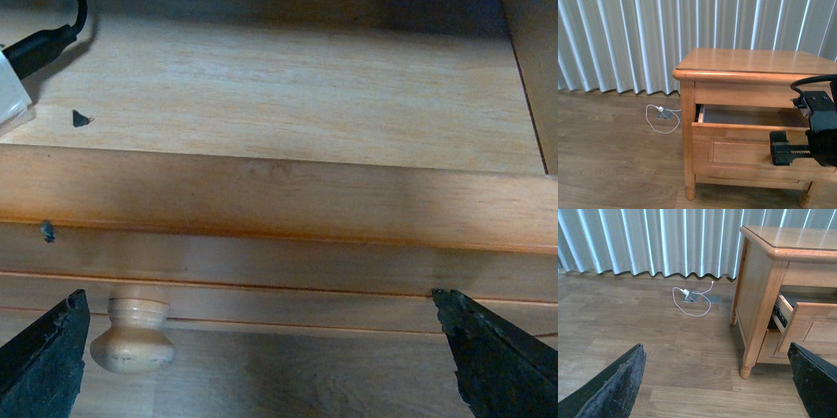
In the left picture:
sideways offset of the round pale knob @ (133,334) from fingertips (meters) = 0.031 to the left
